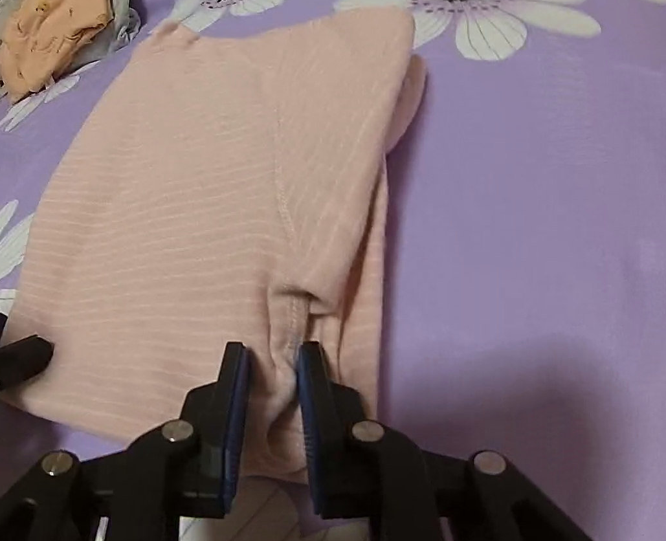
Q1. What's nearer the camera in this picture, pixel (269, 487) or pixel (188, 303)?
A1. pixel (269, 487)

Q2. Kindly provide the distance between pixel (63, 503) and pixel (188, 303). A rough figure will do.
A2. around 89 millimetres

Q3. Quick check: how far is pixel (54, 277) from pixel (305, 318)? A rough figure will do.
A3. around 133 millimetres

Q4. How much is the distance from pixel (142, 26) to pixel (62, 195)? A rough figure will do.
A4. around 451 millimetres

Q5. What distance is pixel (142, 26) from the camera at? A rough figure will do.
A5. around 457 millimetres

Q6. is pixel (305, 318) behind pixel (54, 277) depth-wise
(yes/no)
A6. no

